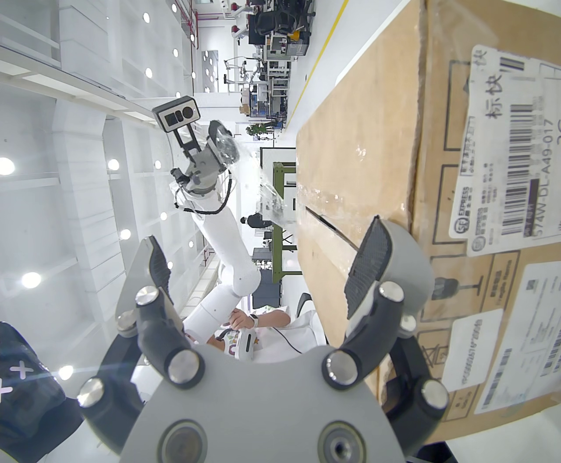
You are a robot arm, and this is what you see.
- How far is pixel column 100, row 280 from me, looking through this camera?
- 416.8 cm
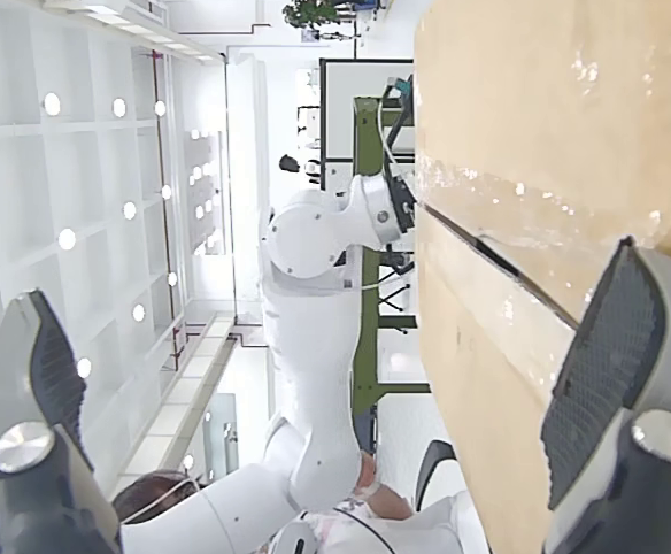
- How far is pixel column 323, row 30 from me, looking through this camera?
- 642.0 cm
